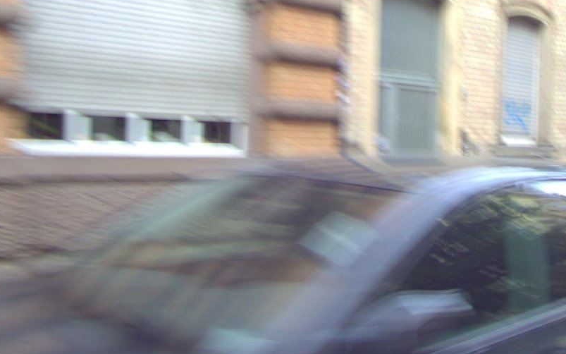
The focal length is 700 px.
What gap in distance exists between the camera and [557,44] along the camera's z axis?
34.5ft

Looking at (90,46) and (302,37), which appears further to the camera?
(302,37)

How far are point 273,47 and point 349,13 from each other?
4.14 ft

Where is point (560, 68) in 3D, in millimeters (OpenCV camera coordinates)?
(4316, -1612, 10582)

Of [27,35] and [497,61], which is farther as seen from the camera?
[497,61]

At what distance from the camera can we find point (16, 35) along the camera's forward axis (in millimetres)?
5970

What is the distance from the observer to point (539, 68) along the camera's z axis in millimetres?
10443

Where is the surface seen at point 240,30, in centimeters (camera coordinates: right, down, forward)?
(-46, -152, 757)

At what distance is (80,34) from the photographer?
6545 millimetres

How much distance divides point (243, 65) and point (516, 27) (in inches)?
185

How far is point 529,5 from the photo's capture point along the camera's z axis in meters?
10.0

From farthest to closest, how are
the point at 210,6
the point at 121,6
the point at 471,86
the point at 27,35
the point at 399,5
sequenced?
1. the point at 471,86
2. the point at 399,5
3. the point at 210,6
4. the point at 121,6
5. the point at 27,35

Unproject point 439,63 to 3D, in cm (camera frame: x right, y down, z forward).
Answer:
(208, -145, 911)

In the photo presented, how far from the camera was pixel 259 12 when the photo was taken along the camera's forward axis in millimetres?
7428

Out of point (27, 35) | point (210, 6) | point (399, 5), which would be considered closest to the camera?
point (27, 35)

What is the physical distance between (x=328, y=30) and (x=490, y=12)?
9.87ft

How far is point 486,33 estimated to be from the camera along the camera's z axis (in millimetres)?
9420

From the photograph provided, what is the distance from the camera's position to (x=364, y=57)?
26.4 feet

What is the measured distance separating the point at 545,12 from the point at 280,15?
5.03m

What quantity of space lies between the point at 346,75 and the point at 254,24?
118cm

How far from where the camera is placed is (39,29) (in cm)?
632

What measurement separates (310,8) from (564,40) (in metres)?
5.14
